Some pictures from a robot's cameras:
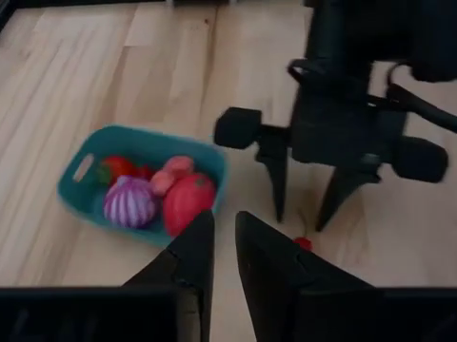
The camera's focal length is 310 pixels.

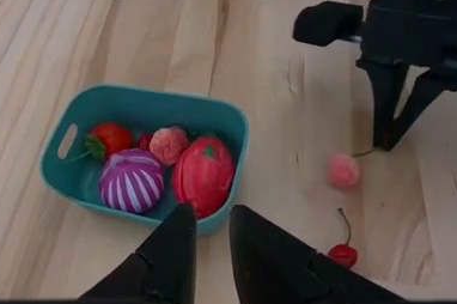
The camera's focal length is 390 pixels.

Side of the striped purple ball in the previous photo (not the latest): left.
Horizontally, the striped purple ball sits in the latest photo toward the left.
